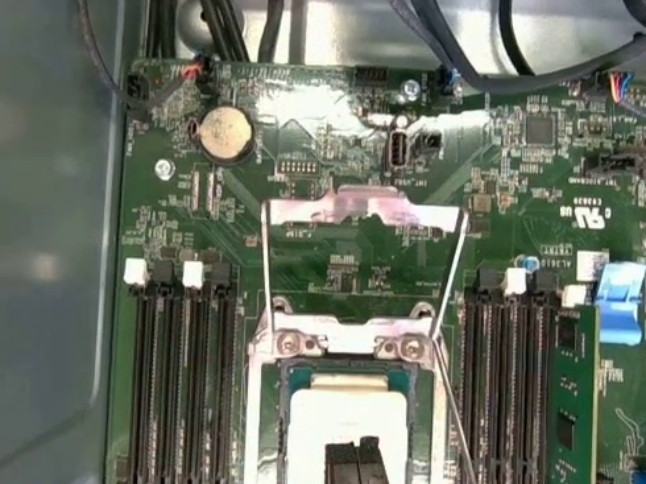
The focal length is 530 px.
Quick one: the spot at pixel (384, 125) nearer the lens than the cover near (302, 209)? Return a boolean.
false

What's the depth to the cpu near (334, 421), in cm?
roughly 18.9 centimeters

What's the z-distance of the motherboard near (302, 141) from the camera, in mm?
roughly 205 millimeters

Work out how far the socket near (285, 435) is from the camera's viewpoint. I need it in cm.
roughly 19.4 centimeters

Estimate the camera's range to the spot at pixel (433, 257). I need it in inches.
roughly 8.0 inches

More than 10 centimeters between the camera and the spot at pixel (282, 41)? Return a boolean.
true

